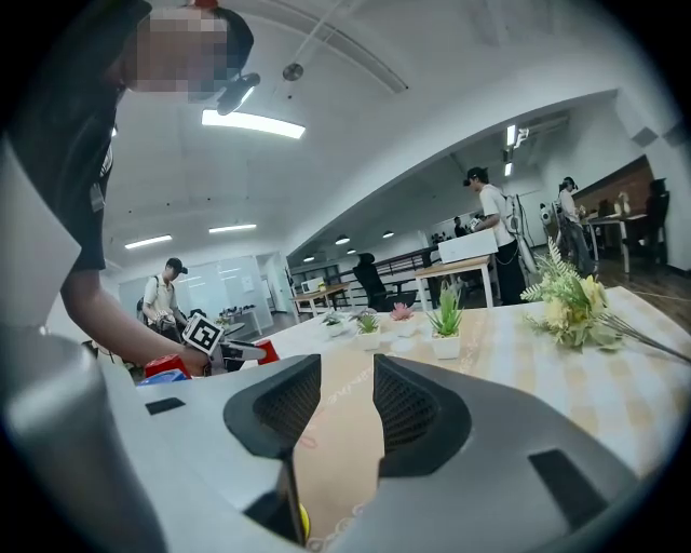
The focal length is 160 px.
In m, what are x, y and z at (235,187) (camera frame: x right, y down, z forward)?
(-2.711, -2.176, 3.245)

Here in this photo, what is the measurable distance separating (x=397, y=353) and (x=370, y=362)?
6.1 centimetres

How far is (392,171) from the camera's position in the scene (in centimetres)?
221.9

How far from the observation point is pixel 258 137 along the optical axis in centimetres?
220.8

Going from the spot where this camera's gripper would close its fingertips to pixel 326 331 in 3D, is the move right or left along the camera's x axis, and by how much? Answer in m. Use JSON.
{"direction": "left", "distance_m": 0.074}

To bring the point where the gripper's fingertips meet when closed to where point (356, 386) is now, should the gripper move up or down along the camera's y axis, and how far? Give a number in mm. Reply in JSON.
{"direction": "down", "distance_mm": 141}

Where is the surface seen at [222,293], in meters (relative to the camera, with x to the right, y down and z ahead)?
(-3.678, 0.505, 4.153)

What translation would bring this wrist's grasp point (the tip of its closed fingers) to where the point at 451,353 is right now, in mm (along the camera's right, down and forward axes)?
(191, 83, 134)

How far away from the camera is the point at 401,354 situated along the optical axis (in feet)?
1.04

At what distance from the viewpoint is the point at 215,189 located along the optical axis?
9.879 feet

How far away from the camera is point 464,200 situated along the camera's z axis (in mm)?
4519

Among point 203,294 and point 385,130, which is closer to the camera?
point 385,130

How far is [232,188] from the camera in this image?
3237 mm

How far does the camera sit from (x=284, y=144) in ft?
8.35

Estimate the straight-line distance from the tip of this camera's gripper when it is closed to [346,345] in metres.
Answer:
0.37

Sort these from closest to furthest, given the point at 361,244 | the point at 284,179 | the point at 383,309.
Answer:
the point at 383,309, the point at 284,179, the point at 361,244

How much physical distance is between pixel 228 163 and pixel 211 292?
3.48m

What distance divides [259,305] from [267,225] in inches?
108.22

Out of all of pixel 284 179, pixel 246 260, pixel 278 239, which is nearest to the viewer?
pixel 284 179

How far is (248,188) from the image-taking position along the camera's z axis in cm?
345.4

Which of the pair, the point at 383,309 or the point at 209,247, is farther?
the point at 209,247

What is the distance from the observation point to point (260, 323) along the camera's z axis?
4697 mm

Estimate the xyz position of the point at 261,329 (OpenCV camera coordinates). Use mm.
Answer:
(-2557, 1618, 4456)

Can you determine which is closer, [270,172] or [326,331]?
[326,331]

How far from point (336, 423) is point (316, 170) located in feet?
14.31

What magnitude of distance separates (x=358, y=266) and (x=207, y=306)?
4584 millimetres

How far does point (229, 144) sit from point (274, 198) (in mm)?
2232
